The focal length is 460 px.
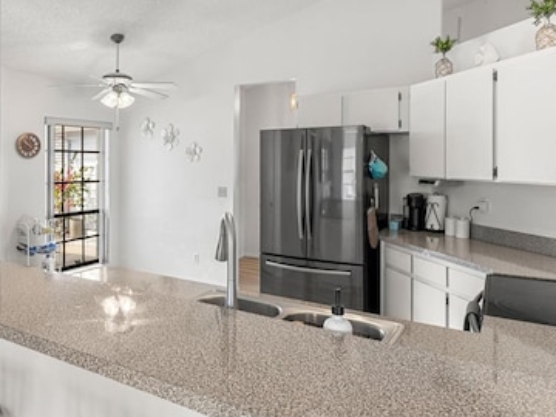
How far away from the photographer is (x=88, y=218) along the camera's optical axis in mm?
5856

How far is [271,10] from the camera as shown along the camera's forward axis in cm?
452

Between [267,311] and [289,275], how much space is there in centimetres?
200

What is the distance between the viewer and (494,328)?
156cm

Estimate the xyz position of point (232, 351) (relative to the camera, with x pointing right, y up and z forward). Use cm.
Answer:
(-10, -30, 101)

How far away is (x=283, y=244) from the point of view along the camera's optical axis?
3901mm

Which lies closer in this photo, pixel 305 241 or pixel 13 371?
pixel 13 371

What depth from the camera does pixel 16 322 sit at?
1.12 m

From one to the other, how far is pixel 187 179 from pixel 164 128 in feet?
2.45

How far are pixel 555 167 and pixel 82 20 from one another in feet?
12.0

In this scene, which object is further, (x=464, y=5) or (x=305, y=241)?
(x=464, y=5)

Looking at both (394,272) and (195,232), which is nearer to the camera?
(394,272)

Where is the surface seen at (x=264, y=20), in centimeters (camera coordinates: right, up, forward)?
(-15, 203, 477)

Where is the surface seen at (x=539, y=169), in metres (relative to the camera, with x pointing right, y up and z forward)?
(1.42, 0.23, 2.66)

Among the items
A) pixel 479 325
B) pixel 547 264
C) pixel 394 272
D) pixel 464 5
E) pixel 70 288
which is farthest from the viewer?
pixel 464 5

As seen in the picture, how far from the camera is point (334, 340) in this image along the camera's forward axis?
1107 mm

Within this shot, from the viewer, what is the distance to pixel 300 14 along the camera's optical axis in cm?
466

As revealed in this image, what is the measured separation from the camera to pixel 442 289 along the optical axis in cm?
309

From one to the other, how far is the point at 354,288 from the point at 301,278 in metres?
0.43

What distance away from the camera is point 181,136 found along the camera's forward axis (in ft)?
18.4

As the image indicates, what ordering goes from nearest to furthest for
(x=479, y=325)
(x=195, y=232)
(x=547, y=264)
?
1. (x=479, y=325)
2. (x=547, y=264)
3. (x=195, y=232)

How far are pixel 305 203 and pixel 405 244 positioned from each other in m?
0.82

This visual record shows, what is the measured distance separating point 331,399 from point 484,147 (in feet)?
8.48
